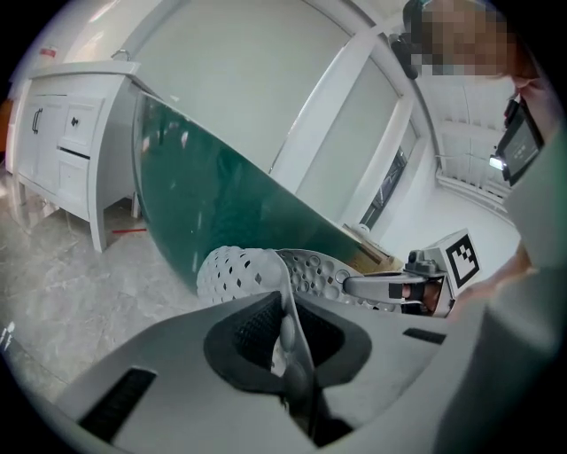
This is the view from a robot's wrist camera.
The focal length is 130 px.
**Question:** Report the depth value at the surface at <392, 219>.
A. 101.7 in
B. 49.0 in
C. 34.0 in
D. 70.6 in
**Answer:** D

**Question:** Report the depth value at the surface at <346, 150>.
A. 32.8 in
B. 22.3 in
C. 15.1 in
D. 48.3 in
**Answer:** D

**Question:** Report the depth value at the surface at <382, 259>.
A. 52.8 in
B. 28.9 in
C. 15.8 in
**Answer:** B

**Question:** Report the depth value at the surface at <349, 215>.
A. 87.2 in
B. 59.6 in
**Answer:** B

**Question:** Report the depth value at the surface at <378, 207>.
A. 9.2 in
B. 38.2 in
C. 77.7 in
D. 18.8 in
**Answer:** C

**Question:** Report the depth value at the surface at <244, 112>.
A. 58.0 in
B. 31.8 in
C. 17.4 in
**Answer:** B

